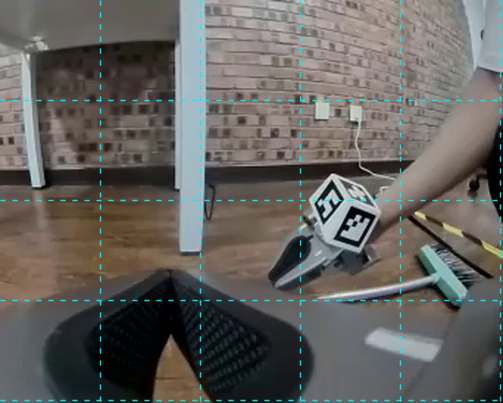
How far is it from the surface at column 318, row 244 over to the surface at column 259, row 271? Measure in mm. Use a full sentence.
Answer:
A straight line from the surface at column 318, row 244 to the surface at column 259, row 271 would be 194mm long.
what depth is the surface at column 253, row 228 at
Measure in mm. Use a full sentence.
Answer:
The camera is separated from the surface at column 253, row 228 by 710mm.
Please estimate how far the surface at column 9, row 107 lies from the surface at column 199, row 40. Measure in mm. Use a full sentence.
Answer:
The segment joining the surface at column 9, row 107 and the surface at column 199, row 40 has a length of 1091mm.
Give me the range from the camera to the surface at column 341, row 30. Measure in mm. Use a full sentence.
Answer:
From the lens, the surface at column 341, row 30 is about 1110mm away.
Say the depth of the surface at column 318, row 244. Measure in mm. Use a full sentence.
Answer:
Measured from the camera, the surface at column 318, row 244 is 370mm away.
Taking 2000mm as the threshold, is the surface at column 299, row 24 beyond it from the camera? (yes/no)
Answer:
no
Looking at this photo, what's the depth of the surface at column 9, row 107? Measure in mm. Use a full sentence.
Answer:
The range from the camera to the surface at column 9, row 107 is 587mm.
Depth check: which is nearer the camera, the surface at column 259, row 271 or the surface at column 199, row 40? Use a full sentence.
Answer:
Of the two, the surface at column 259, row 271 and the surface at column 199, row 40, the one nearest the camera is the surface at column 199, row 40.
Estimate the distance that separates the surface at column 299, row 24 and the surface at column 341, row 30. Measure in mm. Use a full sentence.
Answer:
Measured in 3D, the distance from the surface at column 299, row 24 to the surface at column 341, row 30 is 298mm.
